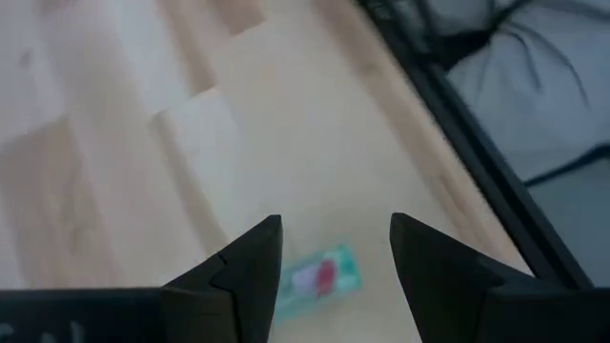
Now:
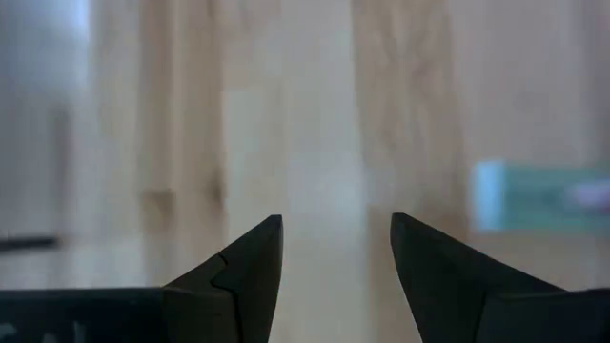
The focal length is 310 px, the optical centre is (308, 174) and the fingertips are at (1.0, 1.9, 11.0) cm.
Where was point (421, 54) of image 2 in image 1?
[74, 218]
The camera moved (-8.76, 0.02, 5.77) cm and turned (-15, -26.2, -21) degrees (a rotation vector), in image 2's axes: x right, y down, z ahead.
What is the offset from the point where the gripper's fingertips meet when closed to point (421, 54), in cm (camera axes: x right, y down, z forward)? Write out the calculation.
Match in image 1: (74, 218)
Lens distortion: small
With the camera's turn undone = (74, 218) rotated by (15, 26.2, 21) degrees = (257, 87)
Shift in x = 257 - 421 = -164 px
Pixels from centre = 257 - 308 = -51 px
Depth = (focal length * move right - pixels from centre * move ahead) / shift = (310 * (-8.76) - (-51) * 5.77) / (-164) = (-2715.6 - (-294.27)) / (-164) = -2421.33 / (-164) = 14.8 cm
Right of the camera = (x - centre x) * depth / focal length = (421 - 308) * 14.8 / 310 = 5.4 cm
Down from the camera = (y - centre y) * depth / focal length = (54 - 174) * 14.8 / 310 = -5.7 cm
Offset = (right, down, depth) - fingertips = (5.4, -5.7, 14.8) - (1.0, 1.9, 11.0) = (4.4, -7.6, 3.8) cm
Between the fingers? no
